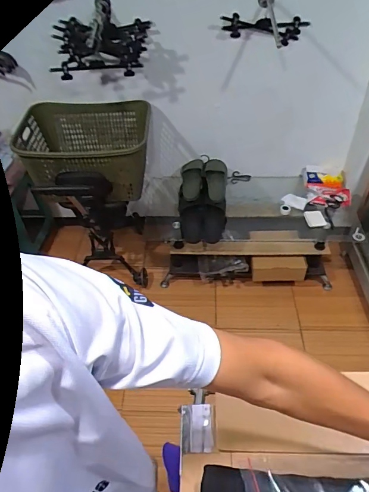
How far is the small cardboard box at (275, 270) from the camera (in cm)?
189.0
